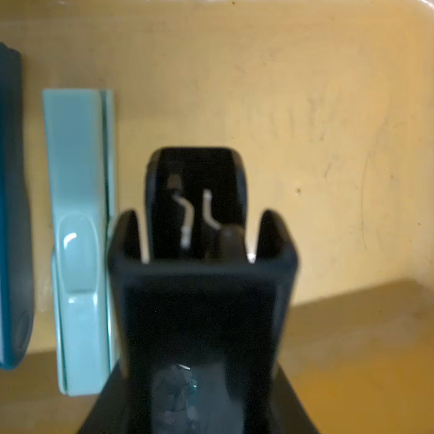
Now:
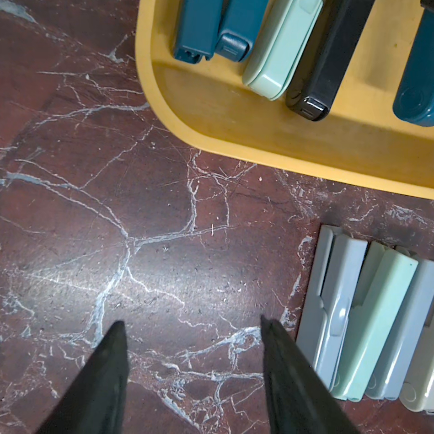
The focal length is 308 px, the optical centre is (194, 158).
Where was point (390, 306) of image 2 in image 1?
out of view
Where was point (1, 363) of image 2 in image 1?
out of view
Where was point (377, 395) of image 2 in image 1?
out of view
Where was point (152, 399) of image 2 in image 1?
out of view
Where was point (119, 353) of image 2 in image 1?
on the gripper
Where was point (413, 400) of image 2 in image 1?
out of view
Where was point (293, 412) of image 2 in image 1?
on the gripper
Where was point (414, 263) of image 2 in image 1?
out of view
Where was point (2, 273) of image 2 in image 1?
out of view
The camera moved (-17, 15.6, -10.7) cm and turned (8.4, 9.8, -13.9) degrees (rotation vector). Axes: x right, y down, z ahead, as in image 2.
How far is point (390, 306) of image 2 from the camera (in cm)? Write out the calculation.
Same point in image 1: out of view, so can't triangulate
Depth by eye ≈ 28.1 cm
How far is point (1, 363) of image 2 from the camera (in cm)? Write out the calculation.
Same point in image 1: out of view, so can't triangulate
Depth by eye ≈ 21.8 cm
